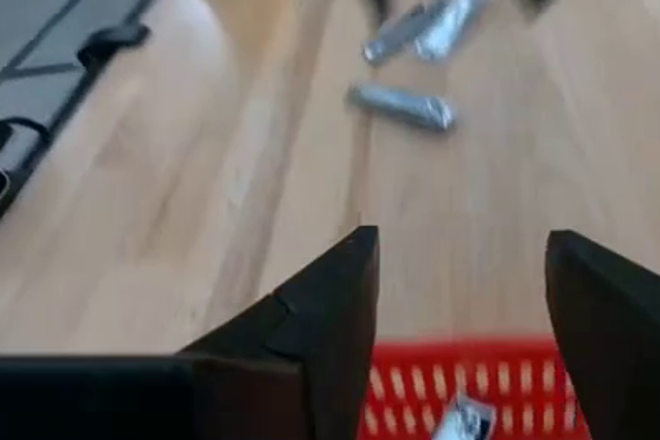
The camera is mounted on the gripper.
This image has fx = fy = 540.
Tell me how far the end effector's fingertips are from the small silvery packet at (443, 35). Use centimeters.
=> 28.5 cm
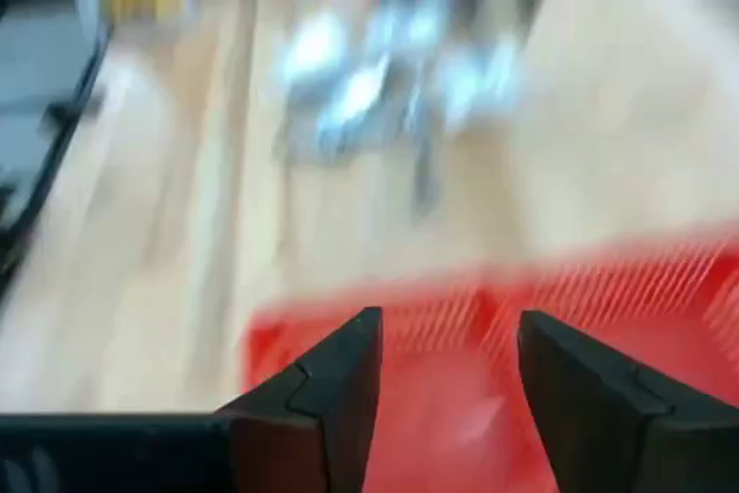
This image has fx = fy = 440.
Tell me how far the end effector's fingertips are from the basket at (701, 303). Use centimeters.
=> 25.6 cm
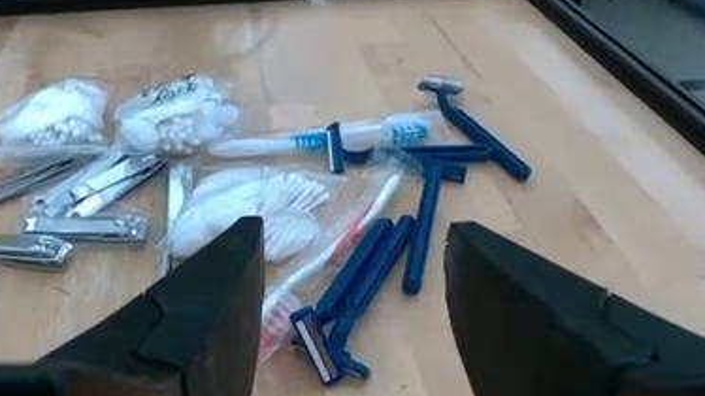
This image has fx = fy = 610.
Tell me how far the end effector's fingertips are from the toothbrush at (404, 131). Use centimeters.
=> 34.0 cm
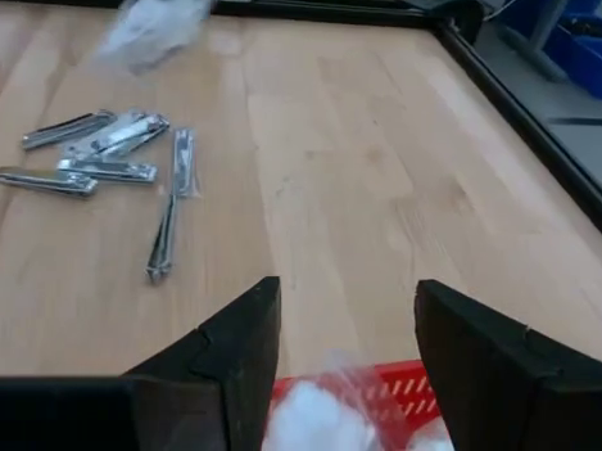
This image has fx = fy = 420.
Tell me how far the end effector's fingertips are from the basket at (398, 400). Use centimeters.
=> 13.0 cm
